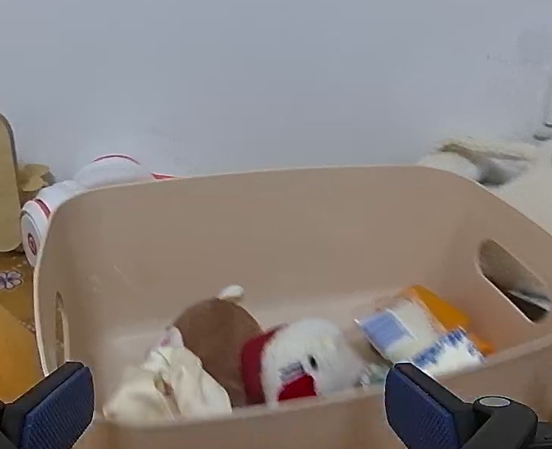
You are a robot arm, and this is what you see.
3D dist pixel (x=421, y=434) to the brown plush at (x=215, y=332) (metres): 0.208
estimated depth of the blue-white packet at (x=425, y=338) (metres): 0.337
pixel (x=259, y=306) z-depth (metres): 0.424
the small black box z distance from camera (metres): small black box not found
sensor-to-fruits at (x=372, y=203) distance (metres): not in view
